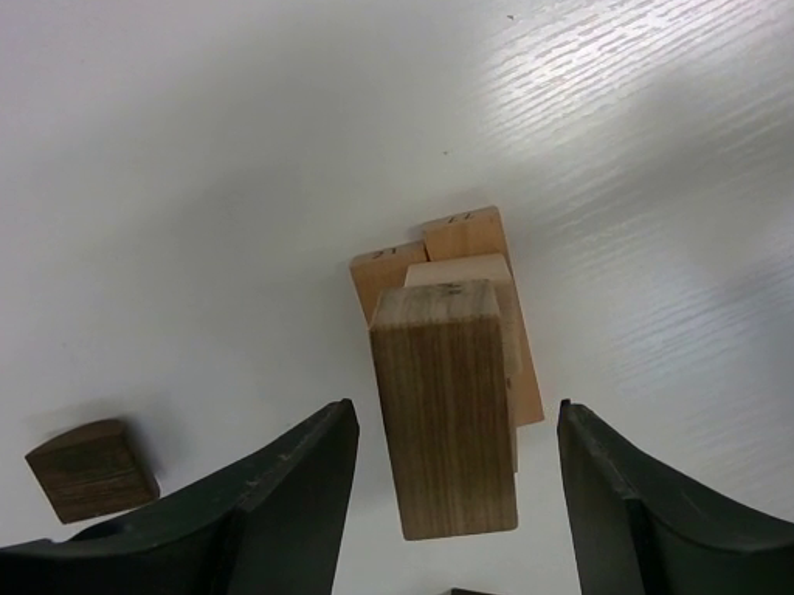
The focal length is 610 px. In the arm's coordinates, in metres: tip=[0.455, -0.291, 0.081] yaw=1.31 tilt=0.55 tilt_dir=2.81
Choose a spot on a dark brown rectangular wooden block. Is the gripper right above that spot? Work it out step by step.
Dark brown rectangular wooden block: at (436, 343)
Going straight down, the gripper lands at: (454, 412)
Gap right in the picture ≈ -0.003 m
Gap up in the picture ≈ 0.021 m
Picture right, in the arm's axes = (cos(yaw), sin(yaw)) = (cos(1.31), sin(1.31)) = (0.258, 0.966)
Picture up, in the arm's axes = (-sin(yaw), cos(yaw)) = (-0.966, 0.258)
Move = gap right × picture right + gap up × picture up = -0.003 × (0.258, 0.966) + 0.021 × (-0.966, 0.258) = (-0.021, 0.003) m
Goal = tip + move = (0.455, -0.291) + (-0.021, 0.003) = (0.434, -0.288) m
Length of the move = √((-0.021)² + 0.003²) = 0.021 m
Lined up (within 0.02 m)? 0.021 ≥ 0.02, so no
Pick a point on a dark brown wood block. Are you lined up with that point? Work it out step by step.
Dark brown wood block: at (89, 468)
Going straight down, the gripper lands at: (454, 412)
Gap right in the picture ≈ -0.127 m
Gap up in the picture ≈ -0.043 m
Picture right, in the arm's axes = (cos(yaw), sin(yaw)) = (cos(1.31), sin(1.31)) = (0.258, 0.966)
Picture up, in the arm's axes = (-sin(yaw), cos(yaw)) = (-0.966, 0.258)
Move = gap right × picture right + gap up × picture up = -0.127 × (0.258, 0.966) + (-0.043) × (-0.966, 0.258) = (0.009, -0.134) m
Goal = tip + move = (0.455, -0.291) + (0.009, -0.134) = (0.464, -0.425) m
Length of the move = √(0.009² + (-0.134)²) = 0.134 m
Lined up (within 0.02 m)? 0.134 ≥ 0.02, so no
